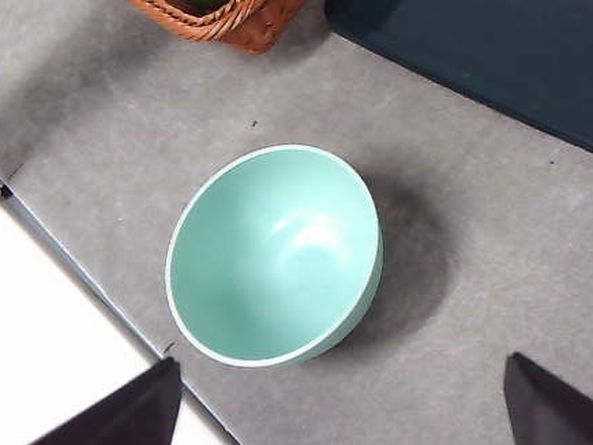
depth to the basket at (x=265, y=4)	16 in.
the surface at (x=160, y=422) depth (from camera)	4 in.
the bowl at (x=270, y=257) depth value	15 in.
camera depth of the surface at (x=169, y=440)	5 in.
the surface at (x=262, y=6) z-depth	16 in.
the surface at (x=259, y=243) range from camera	15 in.
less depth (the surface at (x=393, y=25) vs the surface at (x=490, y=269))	The surface at (x=490, y=269).
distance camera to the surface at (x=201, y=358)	15 in.
